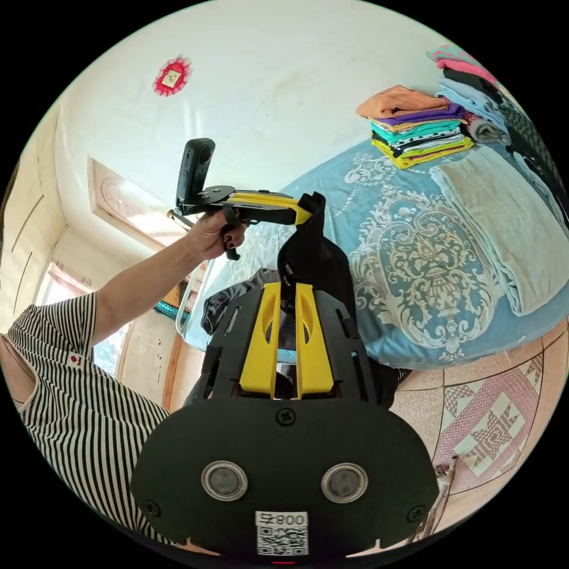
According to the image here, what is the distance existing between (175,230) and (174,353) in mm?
2829

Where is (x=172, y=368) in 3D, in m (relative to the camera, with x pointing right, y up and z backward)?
(-2.590, -1.781, -3.020)

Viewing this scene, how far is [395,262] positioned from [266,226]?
836 mm

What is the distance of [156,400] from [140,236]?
3.358 m

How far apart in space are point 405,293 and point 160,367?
428.0cm

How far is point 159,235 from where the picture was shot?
6.331ft

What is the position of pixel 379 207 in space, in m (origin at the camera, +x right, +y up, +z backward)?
(0.327, 0.294, -0.494)

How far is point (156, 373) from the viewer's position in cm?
270.1

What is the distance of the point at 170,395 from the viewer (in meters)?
2.765

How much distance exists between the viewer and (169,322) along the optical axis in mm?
3216

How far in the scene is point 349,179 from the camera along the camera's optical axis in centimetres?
66.6

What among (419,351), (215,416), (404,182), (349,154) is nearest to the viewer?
(215,416)

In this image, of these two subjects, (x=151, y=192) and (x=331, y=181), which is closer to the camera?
(x=331, y=181)

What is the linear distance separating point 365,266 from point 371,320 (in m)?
0.166

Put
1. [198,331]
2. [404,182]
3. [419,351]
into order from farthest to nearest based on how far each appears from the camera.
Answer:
[198,331] → [404,182] → [419,351]

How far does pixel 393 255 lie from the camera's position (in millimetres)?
401

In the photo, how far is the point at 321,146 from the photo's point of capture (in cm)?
81.5

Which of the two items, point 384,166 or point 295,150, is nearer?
point 384,166

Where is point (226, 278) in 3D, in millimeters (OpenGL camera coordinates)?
(-416, 85, -1112)

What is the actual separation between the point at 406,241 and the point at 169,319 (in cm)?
423.0

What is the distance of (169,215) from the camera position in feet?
4.816

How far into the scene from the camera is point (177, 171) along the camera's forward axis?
3.306 ft

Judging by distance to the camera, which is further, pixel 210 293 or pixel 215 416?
pixel 210 293
